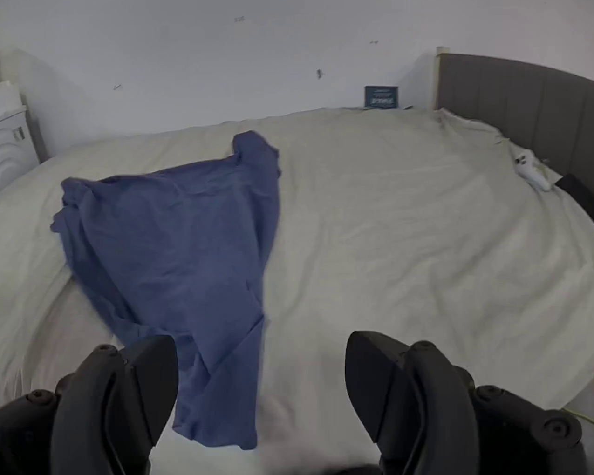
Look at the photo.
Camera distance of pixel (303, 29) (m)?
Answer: Maybe 0.936 m.
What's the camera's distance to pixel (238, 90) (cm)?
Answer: Pixel (238, 90) sits about 107.0 cm away.
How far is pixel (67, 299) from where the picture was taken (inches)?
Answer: About 10.7 in from the camera.
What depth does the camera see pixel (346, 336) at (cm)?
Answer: Depth: 25.6 cm.
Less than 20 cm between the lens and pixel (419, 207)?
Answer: Nope
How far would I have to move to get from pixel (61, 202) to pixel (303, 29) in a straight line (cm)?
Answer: Roughly 115.3 cm.
